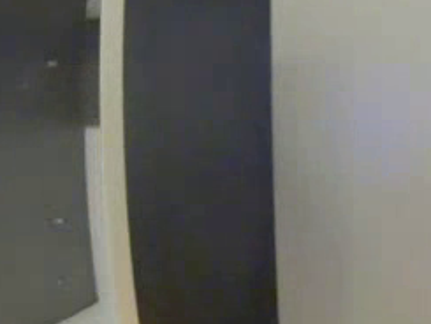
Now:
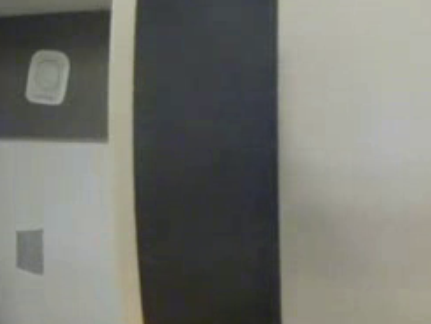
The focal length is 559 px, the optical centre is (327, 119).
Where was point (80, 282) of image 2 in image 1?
hidden
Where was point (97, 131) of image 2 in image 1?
hidden
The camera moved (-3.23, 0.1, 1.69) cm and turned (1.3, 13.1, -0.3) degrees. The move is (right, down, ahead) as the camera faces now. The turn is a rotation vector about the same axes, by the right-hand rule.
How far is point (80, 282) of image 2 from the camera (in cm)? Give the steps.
In image 1: hidden, so can't triangulate
Depth by eye: about 40.4 cm
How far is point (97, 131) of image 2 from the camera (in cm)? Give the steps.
In image 1: hidden, so can't triangulate
Depth by eye: about 41.3 cm
